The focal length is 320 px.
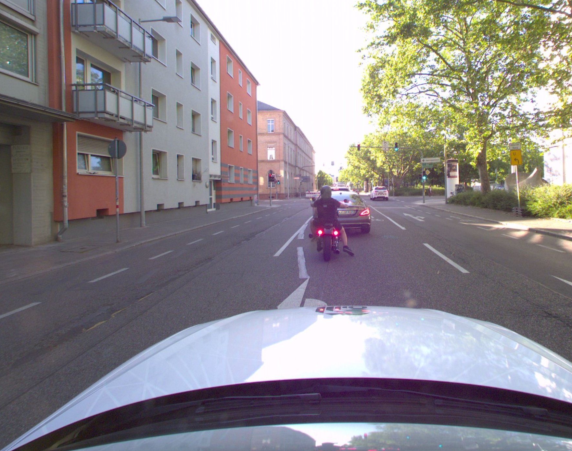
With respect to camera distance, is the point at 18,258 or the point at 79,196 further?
the point at 79,196

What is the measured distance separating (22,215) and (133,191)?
4.08 meters

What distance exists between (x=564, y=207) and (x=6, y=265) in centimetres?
1730

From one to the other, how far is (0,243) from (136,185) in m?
4.58

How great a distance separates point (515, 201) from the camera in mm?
13793

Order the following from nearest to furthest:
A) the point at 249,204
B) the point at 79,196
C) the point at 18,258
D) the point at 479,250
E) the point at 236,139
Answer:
the point at 479,250 < the point at 18,258 < the point at 79,196 < the point at 236,139 < the point at 249,204

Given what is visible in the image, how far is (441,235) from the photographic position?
30.6 feet

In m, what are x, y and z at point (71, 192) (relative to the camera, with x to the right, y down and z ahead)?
(-6.59, -1.12, 11.14)

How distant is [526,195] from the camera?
43.8 feet

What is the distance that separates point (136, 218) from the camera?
14.5 meters

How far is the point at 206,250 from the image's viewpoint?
889cm

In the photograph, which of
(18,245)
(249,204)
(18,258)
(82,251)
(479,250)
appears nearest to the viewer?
(479,250)

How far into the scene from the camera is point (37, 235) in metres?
10.4

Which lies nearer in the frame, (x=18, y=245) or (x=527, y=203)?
(x=18, y=245)

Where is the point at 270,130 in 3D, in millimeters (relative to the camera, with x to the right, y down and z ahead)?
(-2582, -17371, 57576)

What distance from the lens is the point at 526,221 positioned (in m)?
11.3

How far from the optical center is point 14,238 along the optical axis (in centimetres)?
1048

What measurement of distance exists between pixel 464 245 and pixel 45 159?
39.9 ft

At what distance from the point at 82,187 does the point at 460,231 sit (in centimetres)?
1266

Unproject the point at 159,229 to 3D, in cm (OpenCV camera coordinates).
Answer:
(-488, 8, 1370)

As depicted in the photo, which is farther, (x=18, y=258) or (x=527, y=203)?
(x=527, y=203)

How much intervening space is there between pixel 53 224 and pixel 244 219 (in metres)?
8.23

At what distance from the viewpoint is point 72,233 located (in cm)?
1155
